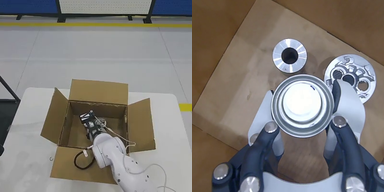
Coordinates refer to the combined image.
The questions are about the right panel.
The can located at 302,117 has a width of 38 mm.
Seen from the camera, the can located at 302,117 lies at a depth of 91 mm.
